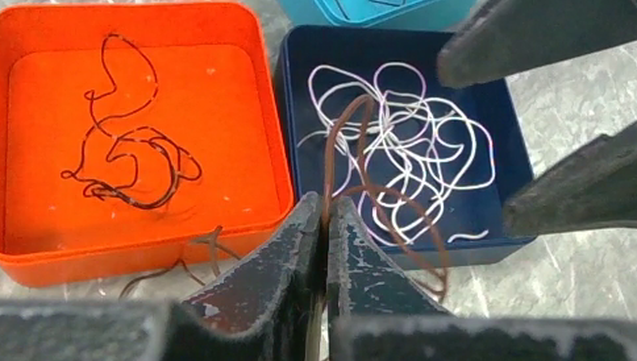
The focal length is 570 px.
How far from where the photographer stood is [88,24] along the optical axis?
42.3 centimetres

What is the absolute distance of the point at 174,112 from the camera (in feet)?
1.466

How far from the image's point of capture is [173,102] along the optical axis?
450 millimetres

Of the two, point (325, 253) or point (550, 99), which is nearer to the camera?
point (325, 253)

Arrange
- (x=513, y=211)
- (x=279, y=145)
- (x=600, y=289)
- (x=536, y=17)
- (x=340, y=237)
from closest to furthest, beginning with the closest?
1. (x=340, y=237)
2. (x=513, y=211)
3. (x=536, y=17)
4. (x=279, y=145)
5. (x=600, y=289)

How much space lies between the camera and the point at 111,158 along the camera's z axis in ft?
1.373

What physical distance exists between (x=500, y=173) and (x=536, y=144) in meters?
0.073

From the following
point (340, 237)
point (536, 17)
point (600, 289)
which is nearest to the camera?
point (340, 237)

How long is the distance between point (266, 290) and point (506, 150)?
40.2cm

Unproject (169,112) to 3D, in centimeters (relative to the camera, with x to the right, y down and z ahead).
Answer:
(-11.5, -5.3, 44.6)

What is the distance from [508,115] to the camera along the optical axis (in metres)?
0.446

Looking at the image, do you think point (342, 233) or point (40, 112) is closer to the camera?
point (342, 233)

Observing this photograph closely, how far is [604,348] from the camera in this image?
3.3cm

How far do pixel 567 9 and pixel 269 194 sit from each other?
304 mm

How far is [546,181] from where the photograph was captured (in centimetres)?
12.7

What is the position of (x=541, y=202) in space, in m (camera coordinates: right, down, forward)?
(0.051, 0.005, 0.128)

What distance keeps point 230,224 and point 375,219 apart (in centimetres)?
10.9

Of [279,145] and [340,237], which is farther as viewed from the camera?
[279,145]

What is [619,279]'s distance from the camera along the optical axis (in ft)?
1.533

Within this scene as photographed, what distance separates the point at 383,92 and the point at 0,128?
0.289 metres

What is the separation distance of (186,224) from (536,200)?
32.0cm

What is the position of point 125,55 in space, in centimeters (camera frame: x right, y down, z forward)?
(-15.4, -10.0, 45.7)

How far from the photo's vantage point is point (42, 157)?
1.351 ft
